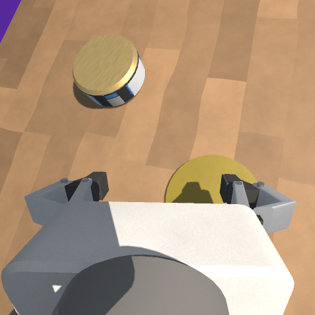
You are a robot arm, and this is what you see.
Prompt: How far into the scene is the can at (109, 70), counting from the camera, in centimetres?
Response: I'd estimate 21.6 centimetres.

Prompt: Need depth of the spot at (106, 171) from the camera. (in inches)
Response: 8.9 inches from the camera.

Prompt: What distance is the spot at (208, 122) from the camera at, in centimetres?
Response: It's about 20.6 centimetres away.

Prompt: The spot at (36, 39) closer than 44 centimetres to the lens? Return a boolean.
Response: True

